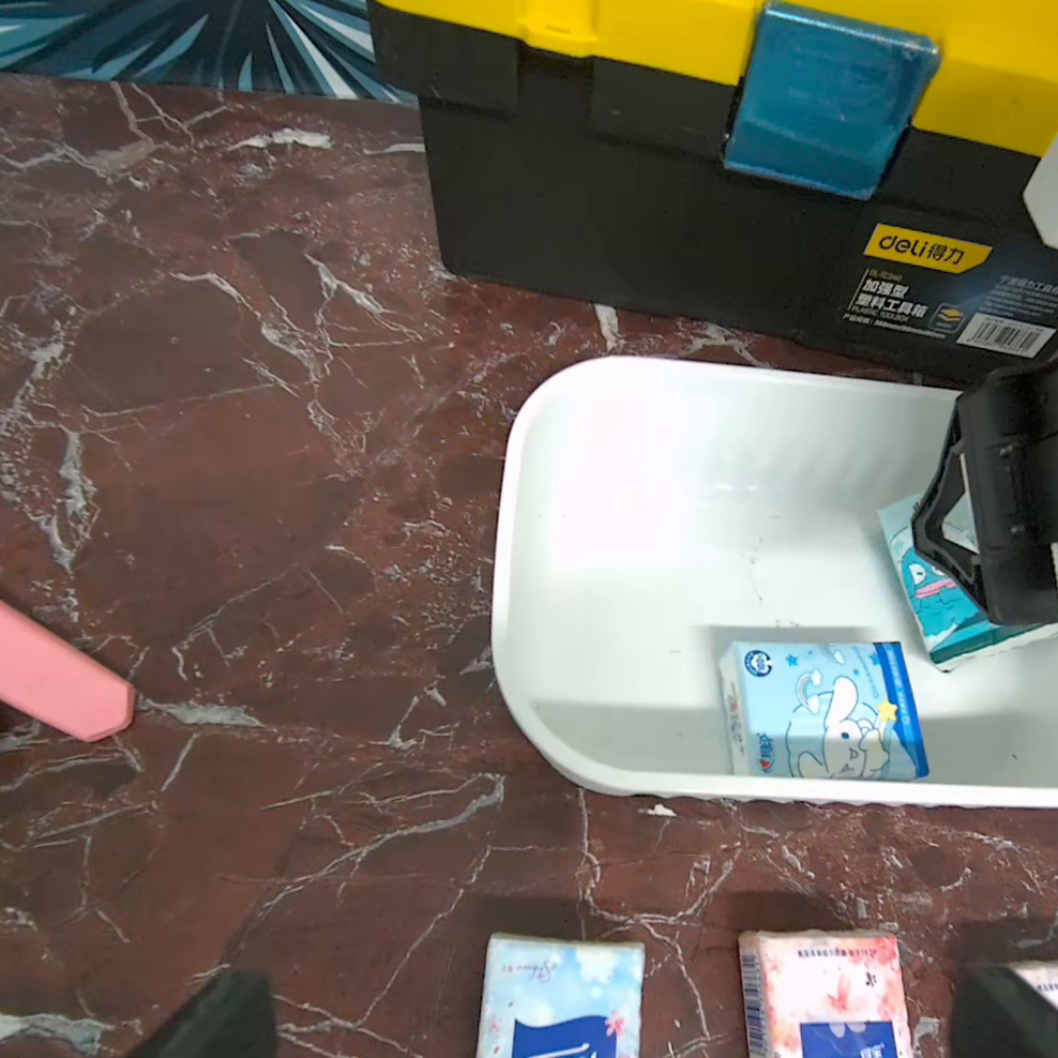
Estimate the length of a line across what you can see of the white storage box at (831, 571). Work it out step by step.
Actual size ~ 16.7 cm
Endpoints: (823, 802), (838, 377)
Size in the image = sqrt((838 - 823)**2 + (802 - 377)**2) = 425 px
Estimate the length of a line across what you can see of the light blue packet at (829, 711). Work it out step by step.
Actual size ~ 7.6 cm
Endpoints: (726, 710), (917, 712)
Size in the image = sqrt((917 - 726)**2 + (712 - 710)**2) = 191 px
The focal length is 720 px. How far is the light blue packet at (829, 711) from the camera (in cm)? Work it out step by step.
Distance = focal length * actual size / size in the image = 720 * 7.6 / 191 = 28.6 cm
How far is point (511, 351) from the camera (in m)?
0.38
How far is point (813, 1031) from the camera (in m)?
0.24
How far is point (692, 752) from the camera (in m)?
0.29
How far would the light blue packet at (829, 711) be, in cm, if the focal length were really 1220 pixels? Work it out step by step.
Distance = focal length * actual size / size in the image = 1220 * 7.6 / 191 = 48.5 cm
